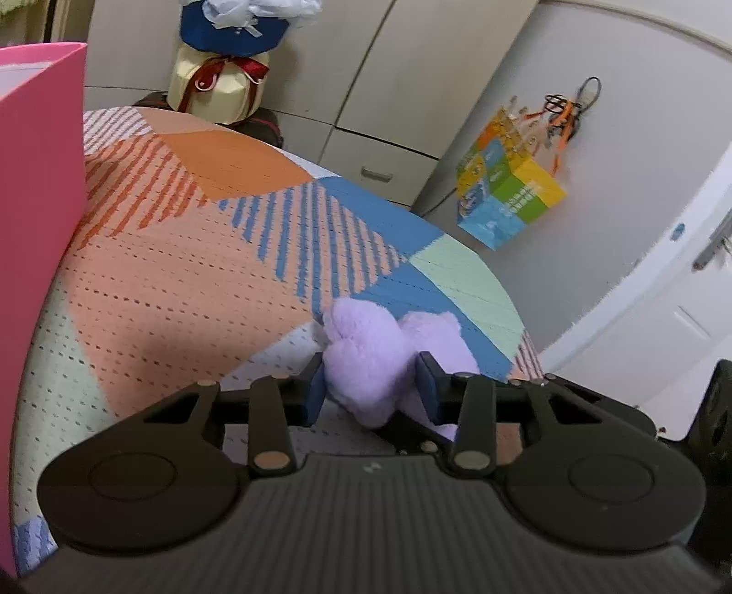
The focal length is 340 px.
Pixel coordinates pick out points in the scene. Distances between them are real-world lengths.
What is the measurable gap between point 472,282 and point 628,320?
0.450 metres

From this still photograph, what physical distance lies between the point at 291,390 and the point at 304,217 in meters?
0.184

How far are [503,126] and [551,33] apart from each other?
0.371m

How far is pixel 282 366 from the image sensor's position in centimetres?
16.1

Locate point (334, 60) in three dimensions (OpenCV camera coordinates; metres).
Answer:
(-0.083, -0.518, 0.677)

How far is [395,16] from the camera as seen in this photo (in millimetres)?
610

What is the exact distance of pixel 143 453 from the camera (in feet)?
0.175

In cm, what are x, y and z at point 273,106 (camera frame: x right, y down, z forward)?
(-23.3, -42.8, 73.1)

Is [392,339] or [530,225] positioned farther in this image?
[530,225]

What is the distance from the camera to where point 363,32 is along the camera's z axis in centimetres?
63.2

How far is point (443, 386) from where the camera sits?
108 millimetres

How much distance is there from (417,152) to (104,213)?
88.8 centimetres

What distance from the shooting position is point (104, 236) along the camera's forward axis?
159 mm

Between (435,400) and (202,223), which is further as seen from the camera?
(202,223)

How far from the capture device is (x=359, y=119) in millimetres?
814

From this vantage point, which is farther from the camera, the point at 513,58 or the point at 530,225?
the point at 513,58

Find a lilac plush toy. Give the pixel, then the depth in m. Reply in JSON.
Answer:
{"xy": [357, 338], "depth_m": 0.141}

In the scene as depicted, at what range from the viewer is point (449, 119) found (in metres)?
0.861

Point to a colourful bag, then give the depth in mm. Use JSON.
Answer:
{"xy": [508, 192], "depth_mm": 552}

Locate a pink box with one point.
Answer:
(37, 229)
